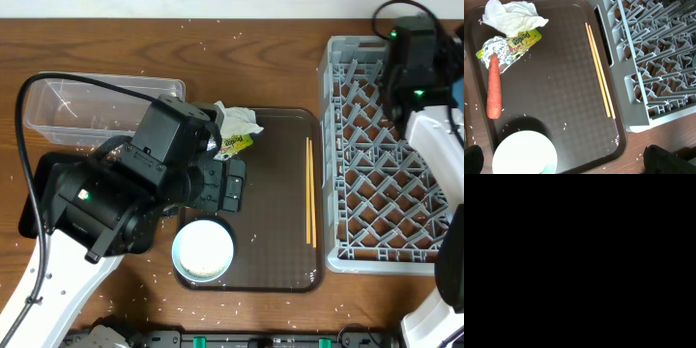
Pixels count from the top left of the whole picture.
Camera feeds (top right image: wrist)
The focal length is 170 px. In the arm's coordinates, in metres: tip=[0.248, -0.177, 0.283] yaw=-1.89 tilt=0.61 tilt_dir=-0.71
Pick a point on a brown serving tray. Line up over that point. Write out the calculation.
Brown serving tray: pixel (553, 89)
Spot straight below the gripper: (529, 122)
Offset right in the picture ≈ 0.051 m
Offset up in the picture ≈ 0.076 m
Picture right, in the arm's axes = (cos(yaw), sin(yaw)) = (cos(-1.89), sin(-1.89)) = (-0.314, -0.949)
Picture up, in the arm's axes = (-sin(yaw), cos(yaw)) = (0.949, -0.314)
Move = offset right × picture right + offset up × picture up = 0.051 × (-0.314, -0.949) + 0.076 × (0.949, -0.314) = (0.056, -0.072) m
Goal = tip + move = (0.248, -0.177) + (0.056, -0.072) = (0.304, -0.249) m
Length of the move = √(0.056² + (-0.072)²) = 0.091 m
Lined up before moving (within 0.02 m)? 0.091 ≥ 0.02, so no
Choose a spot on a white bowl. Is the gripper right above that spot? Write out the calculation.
White bowl: pixel (524, 159)
Spot straight below the gripper: (529, 122)
Offset right in the picture ≈ -0.009 m
Offset up in the picture ≈ -0.075 m
Picture right, in the arm's axes = (cos(yaw), sin(yaw)) = (cos(-1.89), sin(-1.89)) = (-0.314, -0.949)
Picture up, in the arm's axes = (-sin(yaw), cos(yaw)) = (0.949, -0.314)
Move = offset right × picture right + offset up × picture up = -0.009 × (-0.314, -0.949) + (-0.075) × (0.949, -0.314) = (-0.068, 0.032) m
Goal = tip + move = (0.248, -0.177) + (-0.068, 0.032) = (0.180, -0.145) m
Length of the move = √((-0.068)² + 0.032²) = 0.075 m
Lined up (within 0.02 m)? 0.075 ≥ 0.02, so no
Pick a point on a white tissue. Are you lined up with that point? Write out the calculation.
White tissue: pixel (513, 15)
Spot straight below the gripper: (529, 122)
Offset right in the picture ≈ -0.043 m
Offset up in the picture ≈ 0.227 m
Picture right, in the arm's axes = (cos(yaw), sin(yaw)) = (cos(-1.89), sin(-1.89)) = (-0.314, -0.949)
Picture up, in the arm's axes = (-sin(yaw), cos(yaw)) = (0.949, -0.314)
Move = offset right × picture right + offset up × picture up = -0.043 × (-0.314, -0.949) + 0.227 × (0.949, -0.314) = (0.229, -0.030) m
Goal = tip + move = (0.248, -0.177) + (0.229, -0.030) = (0.477, -0.207) m
Length of the move = √(0.229² + (-0.030)²) = 0.231 m
Lined up (within 0.02 m)? 0.231 ≥ 0.02, so no
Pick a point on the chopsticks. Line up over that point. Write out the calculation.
Chopsticks: pixel (600, 68)
Spot straight below the gripper: (529, 122)
Offset right in the picture ≈ 0.164 m
Offset up in the picture ≈ 0.131 m
Picture right, in the arm's axes = (cos(yaw), sin(yaw)) = (cos(-1.89), sin(-1.89)) = (-0.314, -0.949)
Picture up, in the arm's axes = (-sin(yaw), cos(yaw)) = (0.949, -0.314)
Move = offset right × picture right + offset up × picture up = 0.164 × (-0.314, -0.949) + 0.131 × (0.949, -0.314) = (0.073, -0.197) m
Goal = tip + move = (0.248, -0.177) + (0.073, -0.197) = (0.321, -0.374) m
Length of the move = √(0.073² + (-0.197)²) = 0.210 m
Lined up before moving (within 0.02 m)? 0.210 ≥ 0.02, so no
